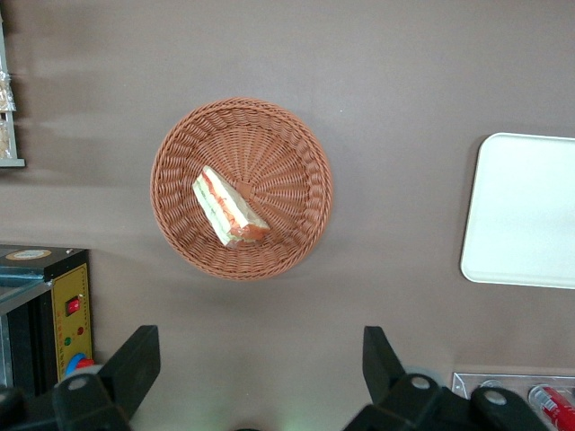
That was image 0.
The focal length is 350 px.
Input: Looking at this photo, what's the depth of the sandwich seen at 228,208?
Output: 0.513 m or so.
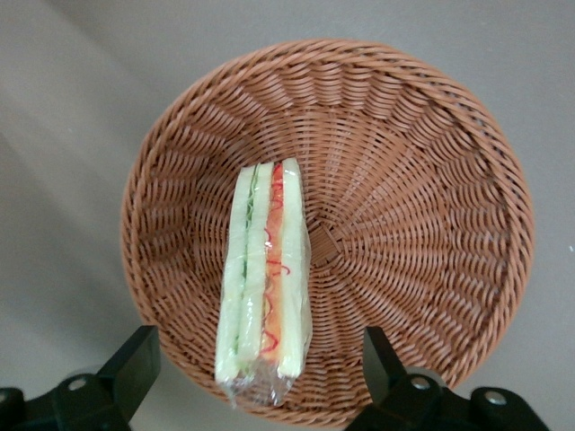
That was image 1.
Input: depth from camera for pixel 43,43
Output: Somewhere near 0.279 m.
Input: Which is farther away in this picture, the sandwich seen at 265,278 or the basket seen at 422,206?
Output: The basket is farther.
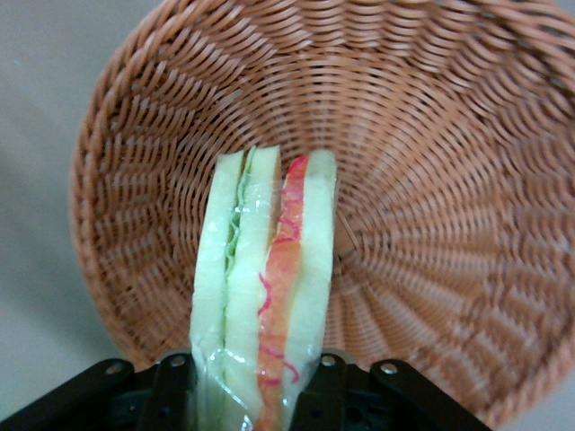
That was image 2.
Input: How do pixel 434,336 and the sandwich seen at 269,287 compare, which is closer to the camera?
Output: It looks like the sandwich seen at 269,287 is nearer.
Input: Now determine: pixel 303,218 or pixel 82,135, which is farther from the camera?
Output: Pixel 82,135, I'd say.
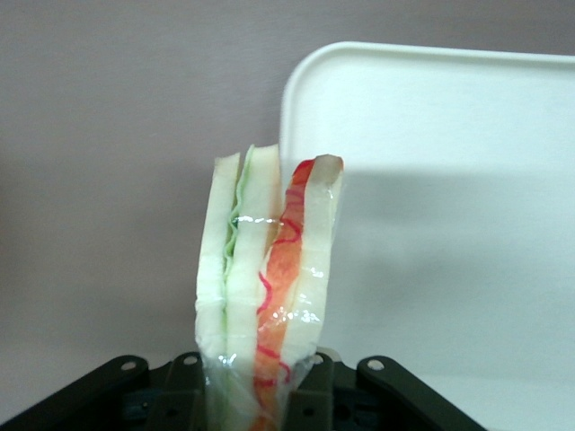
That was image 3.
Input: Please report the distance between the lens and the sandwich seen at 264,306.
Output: About 0.111 m from the camera.
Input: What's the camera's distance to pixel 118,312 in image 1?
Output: Pixel 118,312 in image 1 sits about 0.338 m away.
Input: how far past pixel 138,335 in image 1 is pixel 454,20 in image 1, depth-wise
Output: Pixel 454,20 in image 1 is 0.117 m farther back.
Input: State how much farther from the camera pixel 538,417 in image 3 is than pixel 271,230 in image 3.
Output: It's 0.125 m deeper.
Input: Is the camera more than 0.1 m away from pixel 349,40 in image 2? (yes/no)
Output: Yes.
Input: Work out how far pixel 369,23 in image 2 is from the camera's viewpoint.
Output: It's roughly 0.173 m from the lens.
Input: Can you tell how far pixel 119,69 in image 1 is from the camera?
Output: Close to 0.280 m.
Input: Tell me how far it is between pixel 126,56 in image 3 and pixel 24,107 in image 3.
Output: About 0.077 m apart.
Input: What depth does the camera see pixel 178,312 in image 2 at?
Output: The camera is 0.245 m from pixel 178,312 in image 2.
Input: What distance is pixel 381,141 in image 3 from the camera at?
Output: Maybe 0.207 m.
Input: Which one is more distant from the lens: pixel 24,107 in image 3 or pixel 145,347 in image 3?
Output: I'd go with pixel 145,347 in image 3.
